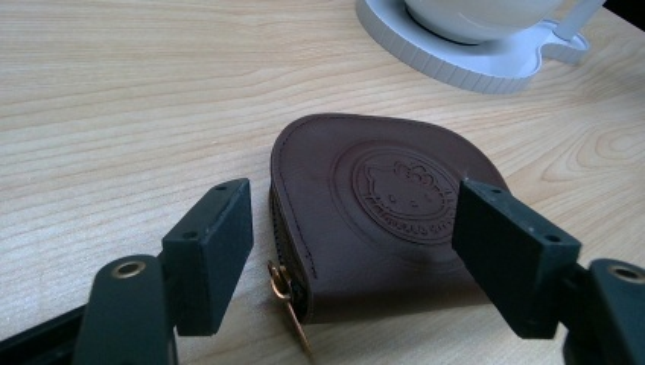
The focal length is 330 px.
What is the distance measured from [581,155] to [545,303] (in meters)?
0.222

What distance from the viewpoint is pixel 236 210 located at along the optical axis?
87mm

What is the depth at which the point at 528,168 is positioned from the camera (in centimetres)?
20.9

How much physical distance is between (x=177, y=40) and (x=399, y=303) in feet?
0.625

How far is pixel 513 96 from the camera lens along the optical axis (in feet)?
0.863

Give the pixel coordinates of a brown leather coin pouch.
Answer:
(381, 221)

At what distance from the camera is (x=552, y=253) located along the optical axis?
65mm

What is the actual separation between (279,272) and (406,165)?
0.236ft

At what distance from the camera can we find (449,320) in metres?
0.134

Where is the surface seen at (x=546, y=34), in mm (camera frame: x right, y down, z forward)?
(227, -151, 332)

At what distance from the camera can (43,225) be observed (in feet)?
0.381

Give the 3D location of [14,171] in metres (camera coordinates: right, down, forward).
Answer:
(-0.118, -0.005, 0.125)

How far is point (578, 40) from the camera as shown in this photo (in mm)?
348

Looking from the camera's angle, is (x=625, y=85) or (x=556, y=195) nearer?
(x=556, y=195)

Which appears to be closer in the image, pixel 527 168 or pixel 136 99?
pixel 136 99

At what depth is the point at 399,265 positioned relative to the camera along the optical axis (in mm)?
110

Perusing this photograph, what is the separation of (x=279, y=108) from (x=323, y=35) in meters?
0.094

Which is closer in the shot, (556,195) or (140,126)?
(140,126)
